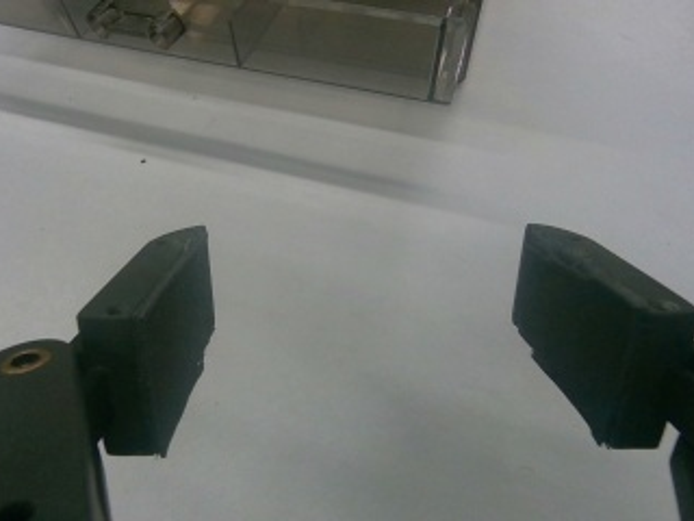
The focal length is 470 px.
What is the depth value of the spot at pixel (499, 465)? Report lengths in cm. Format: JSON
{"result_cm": 12.7}

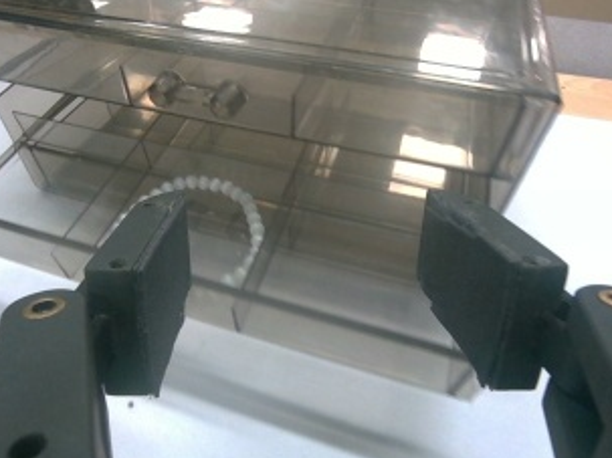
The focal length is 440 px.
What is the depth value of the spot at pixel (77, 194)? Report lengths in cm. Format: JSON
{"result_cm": 24.3}

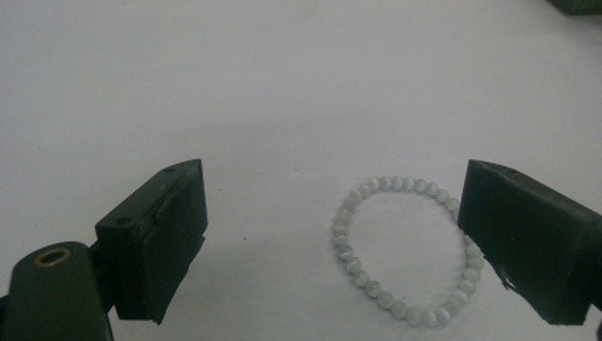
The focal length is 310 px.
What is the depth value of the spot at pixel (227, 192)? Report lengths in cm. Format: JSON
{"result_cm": 13.7}

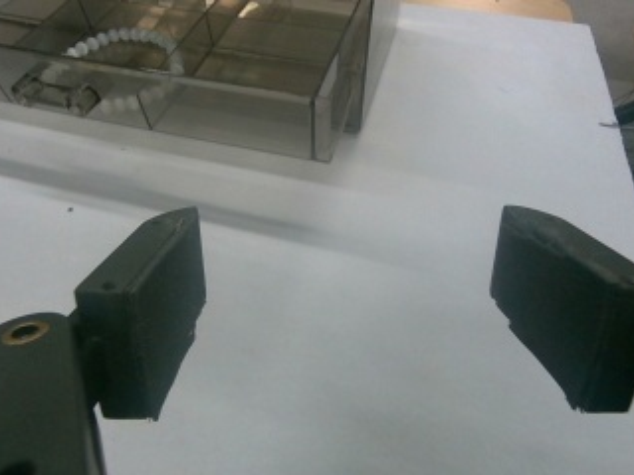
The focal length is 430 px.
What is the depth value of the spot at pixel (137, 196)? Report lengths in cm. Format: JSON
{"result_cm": 20.6}

